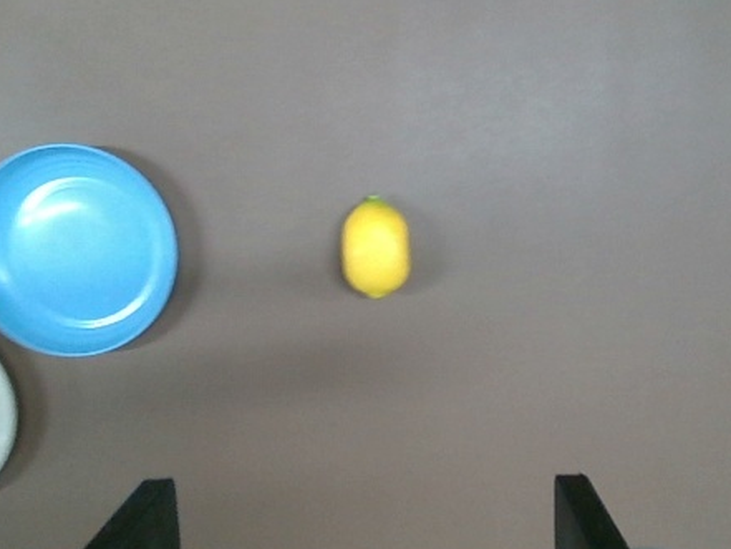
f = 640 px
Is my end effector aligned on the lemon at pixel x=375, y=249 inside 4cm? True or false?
True
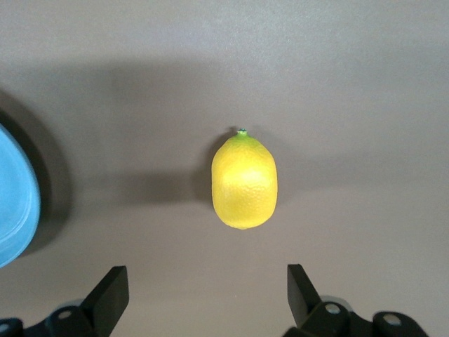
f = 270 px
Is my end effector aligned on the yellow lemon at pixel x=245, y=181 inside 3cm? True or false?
False
